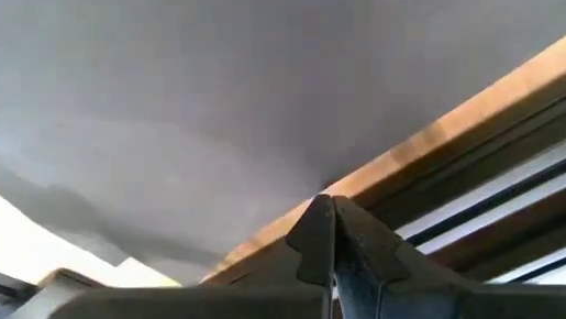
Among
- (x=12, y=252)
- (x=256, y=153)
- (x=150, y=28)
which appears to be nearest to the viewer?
(x=150, y=28)

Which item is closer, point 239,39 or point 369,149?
point 239,39

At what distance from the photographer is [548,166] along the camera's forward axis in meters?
0.098

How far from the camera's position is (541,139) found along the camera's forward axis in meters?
0.097

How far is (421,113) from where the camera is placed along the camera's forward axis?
104 millimetres

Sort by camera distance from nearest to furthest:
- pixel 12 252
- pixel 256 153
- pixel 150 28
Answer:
pixel 150 28
pixel 256 153
pixel 12 252

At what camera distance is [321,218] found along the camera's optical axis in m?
0.086

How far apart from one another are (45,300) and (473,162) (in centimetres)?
16.9

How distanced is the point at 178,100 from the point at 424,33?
0.068 meters

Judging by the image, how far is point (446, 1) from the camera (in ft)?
0.279

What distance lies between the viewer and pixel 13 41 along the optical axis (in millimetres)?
87

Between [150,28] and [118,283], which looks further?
[118,283]

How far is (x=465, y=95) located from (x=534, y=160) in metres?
0.027

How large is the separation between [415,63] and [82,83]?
0.290 ft

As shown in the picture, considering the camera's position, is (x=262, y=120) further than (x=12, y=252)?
No

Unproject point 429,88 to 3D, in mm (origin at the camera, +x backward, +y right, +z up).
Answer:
(-99, 42, 20)

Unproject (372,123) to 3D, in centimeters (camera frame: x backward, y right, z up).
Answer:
(-10.6, 2.7, 1.1)

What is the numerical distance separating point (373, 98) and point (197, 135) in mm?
52

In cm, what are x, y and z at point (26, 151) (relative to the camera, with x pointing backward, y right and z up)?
(-10.7, -7.5, 0.2)

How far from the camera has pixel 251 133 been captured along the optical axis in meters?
0.106

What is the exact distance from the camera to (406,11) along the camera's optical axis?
0.086 meters

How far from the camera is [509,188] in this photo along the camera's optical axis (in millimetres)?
103

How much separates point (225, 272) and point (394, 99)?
0.312ft
